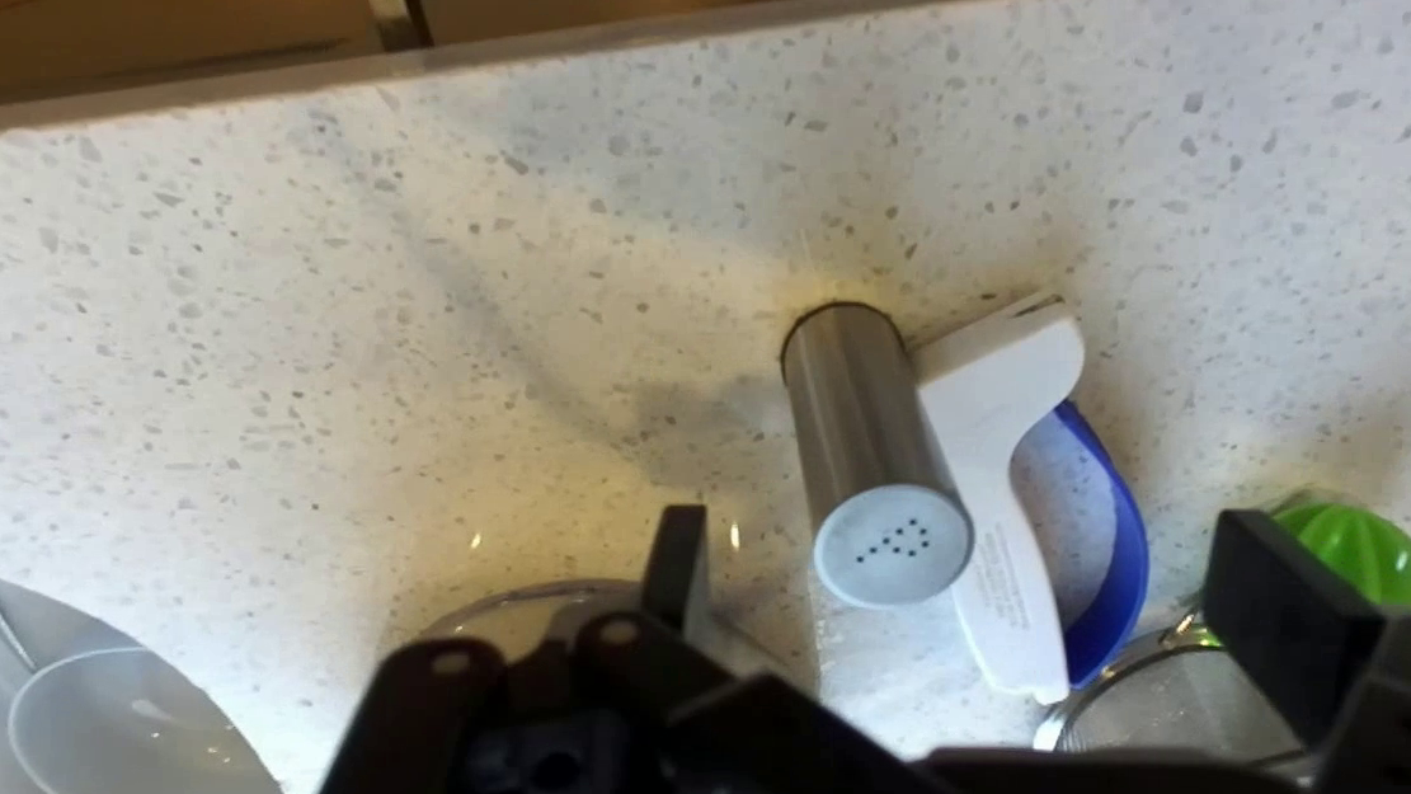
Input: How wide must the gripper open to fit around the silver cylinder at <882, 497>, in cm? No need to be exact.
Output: 3 cm.
